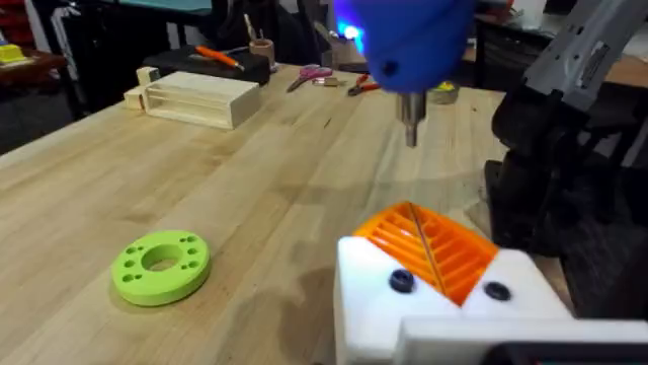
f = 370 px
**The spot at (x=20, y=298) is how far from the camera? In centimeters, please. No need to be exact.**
Roughly 34cm.

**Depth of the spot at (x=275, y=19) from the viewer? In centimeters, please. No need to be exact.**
Maybe 152cm.

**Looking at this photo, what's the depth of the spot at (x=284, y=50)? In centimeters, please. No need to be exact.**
Somewhere near 159cm.

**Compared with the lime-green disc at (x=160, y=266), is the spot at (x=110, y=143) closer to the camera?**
no

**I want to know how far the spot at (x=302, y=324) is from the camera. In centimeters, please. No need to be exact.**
It's roughly 33cm from the lens.

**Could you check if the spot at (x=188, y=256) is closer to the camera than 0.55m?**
yes

